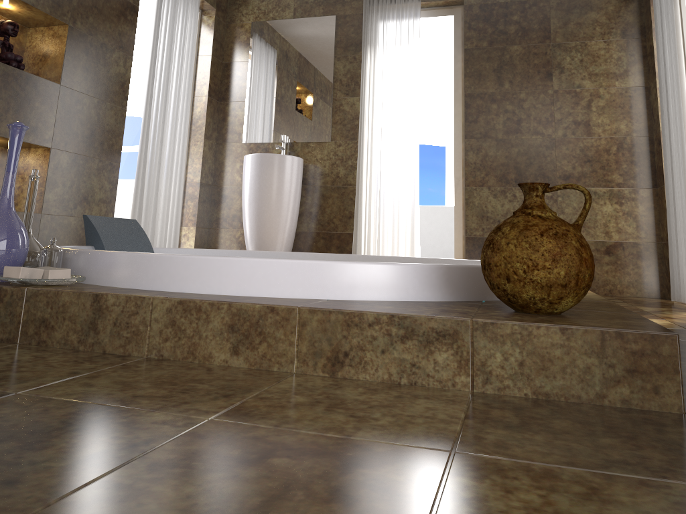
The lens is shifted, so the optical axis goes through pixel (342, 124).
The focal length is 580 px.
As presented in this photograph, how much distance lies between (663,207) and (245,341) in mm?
3440

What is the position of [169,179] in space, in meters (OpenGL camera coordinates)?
(-1.24, -0.40, -4.15)

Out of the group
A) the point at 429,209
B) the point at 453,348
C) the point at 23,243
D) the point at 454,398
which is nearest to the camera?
the point at 454,398

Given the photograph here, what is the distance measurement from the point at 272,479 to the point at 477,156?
150 inches

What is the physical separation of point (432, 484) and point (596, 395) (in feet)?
1.62

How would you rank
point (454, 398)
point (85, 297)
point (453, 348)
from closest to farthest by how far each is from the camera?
point (454, 398) < point (453, 348) < point (85, 297)

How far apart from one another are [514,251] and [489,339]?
0.64 ft

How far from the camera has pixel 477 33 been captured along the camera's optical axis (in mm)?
4468

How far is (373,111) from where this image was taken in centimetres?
453

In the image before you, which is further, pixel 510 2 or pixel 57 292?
pixel 510 2

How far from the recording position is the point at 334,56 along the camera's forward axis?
477 centimetres

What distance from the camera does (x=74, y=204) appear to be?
3314 millimetres

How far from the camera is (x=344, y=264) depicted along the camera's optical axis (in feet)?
4.41

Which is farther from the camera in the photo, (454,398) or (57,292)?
(57,292)

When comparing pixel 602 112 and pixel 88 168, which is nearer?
pixel 88 168

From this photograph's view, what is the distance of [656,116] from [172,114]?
11.0 feet

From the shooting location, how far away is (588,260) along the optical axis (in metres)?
1.15

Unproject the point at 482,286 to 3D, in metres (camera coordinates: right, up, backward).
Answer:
(0.35, -0.41, -1.46)

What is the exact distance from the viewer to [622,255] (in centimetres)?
386

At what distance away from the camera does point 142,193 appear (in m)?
3.81

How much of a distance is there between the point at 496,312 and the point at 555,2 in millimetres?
3657

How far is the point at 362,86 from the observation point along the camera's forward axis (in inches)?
181

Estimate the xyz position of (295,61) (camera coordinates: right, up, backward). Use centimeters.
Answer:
(-40, 52, -485)
